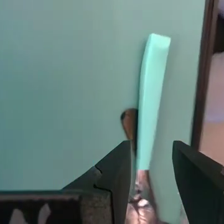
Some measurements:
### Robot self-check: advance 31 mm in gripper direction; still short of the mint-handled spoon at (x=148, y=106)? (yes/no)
Yes.

